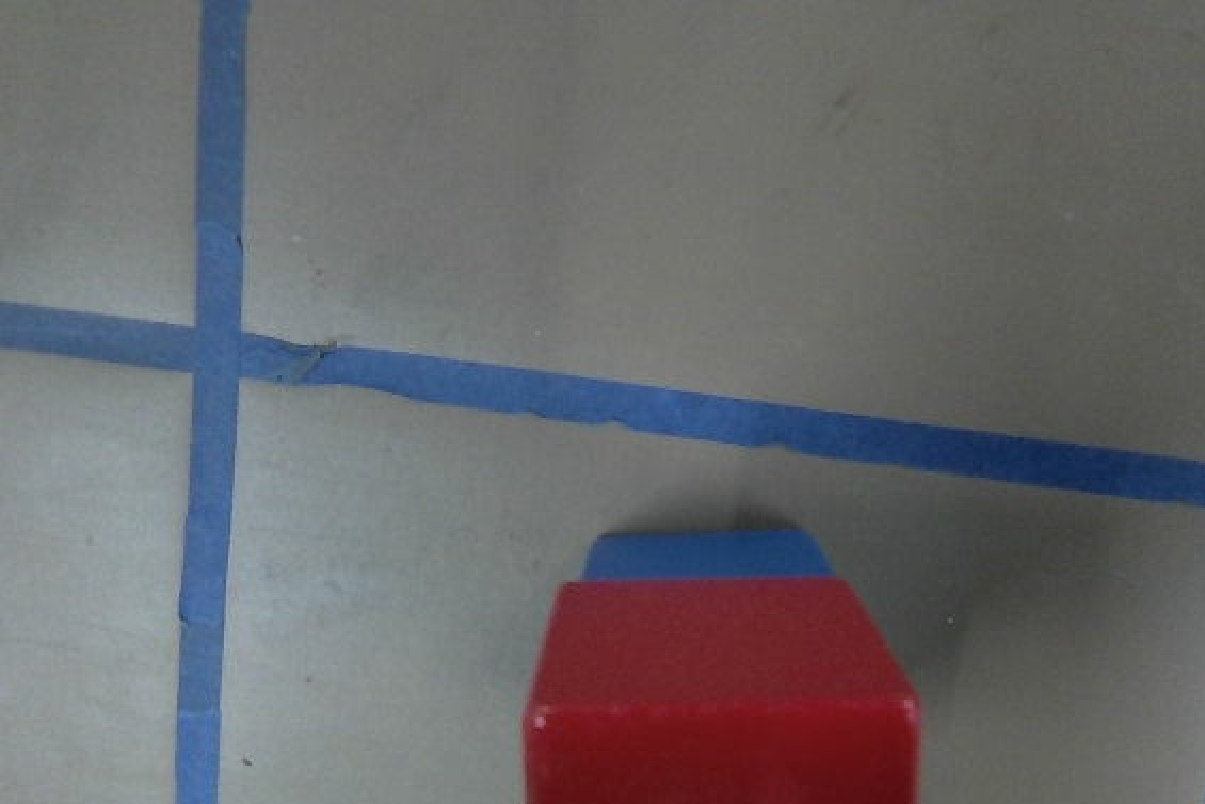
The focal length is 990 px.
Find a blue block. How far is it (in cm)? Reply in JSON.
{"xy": [707, 555], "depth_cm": 20.2}
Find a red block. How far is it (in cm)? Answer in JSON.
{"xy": [717, 790], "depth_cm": 12.7}
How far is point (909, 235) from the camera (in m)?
0.202
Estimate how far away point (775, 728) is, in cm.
12.6
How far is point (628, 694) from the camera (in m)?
0.130
